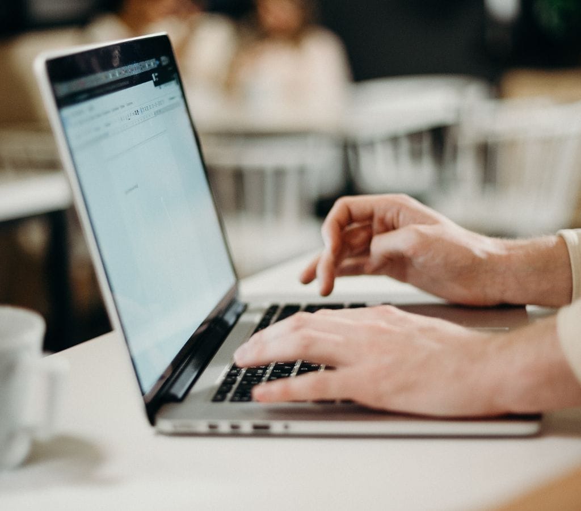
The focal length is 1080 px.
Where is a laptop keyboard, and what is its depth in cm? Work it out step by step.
Pixel: (274, 369)
Opposite edges: (214, 402), (363, 303)
Size in pixels = √((363 − 214)² + (402 − 303)²) = 179 px
True size ≈ 11.2 cm
Depth = focal length × true size ÷ size in pixels = 1080 × 11.2 ÷ 179 = 67.6 cm
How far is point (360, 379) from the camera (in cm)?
62.3
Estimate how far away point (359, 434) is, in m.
0.621
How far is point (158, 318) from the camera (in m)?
0.666
